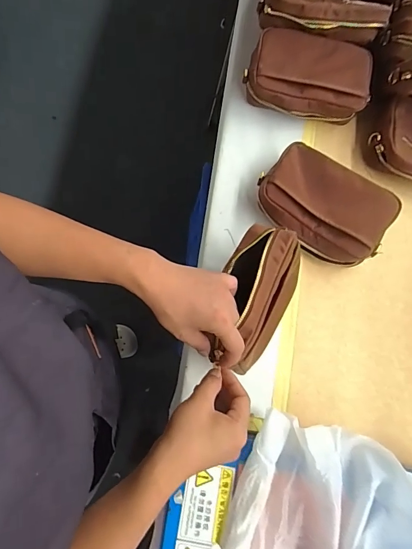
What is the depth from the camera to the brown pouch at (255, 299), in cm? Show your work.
Opposite edges: (279, 227), (215, 363)
Real size across the line of sight: about 19.7 cm
Size in the image = sqrt((279 - 215)^2 + (363 - 227)^2) = 150 px
Focal length: about 360 px
Depth = focal length * real size / size in the image = 360 * 19.7 / 150 = 47.3 cm
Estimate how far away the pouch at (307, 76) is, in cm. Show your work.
Opposite edges: (245, 70), (370, 99)
Real size across the line of sight: about 21.3 cm
Size in the image = sqrt((370 - 245)^2 + (99 - 70)^2) = 128 px
Depth = focal length * real size / size in the image = 360 * 21.3 / 128 = 59.9 cm
